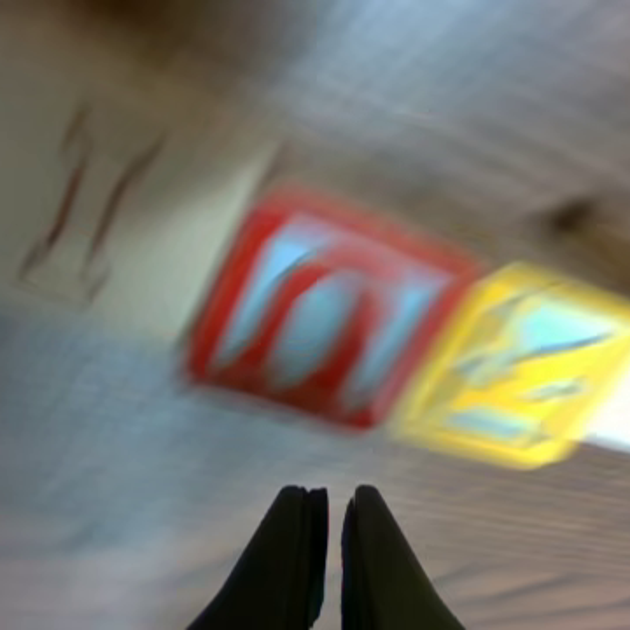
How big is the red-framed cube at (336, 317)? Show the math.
Actual span ≈ 2.8 cm
Opposite edges: (220, 271), (424, 352)
Span in the image = √((424 − 220)² + (352 − 271)²) = 219 px
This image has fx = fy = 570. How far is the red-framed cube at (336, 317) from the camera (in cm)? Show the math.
Distance from the camera = focal length × actual span ÷ span in the image = 570 × 2.8 ÷ 219 = 7.3 cm
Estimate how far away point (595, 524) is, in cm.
15.2
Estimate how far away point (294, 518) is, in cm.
7.9
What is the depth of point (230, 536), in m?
0.134
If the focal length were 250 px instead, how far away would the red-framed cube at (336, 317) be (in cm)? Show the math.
Distance from the camera = focal length × actual span ÷ span in the image = 250 × 2.8 ÷ 219 = 3.2 cm
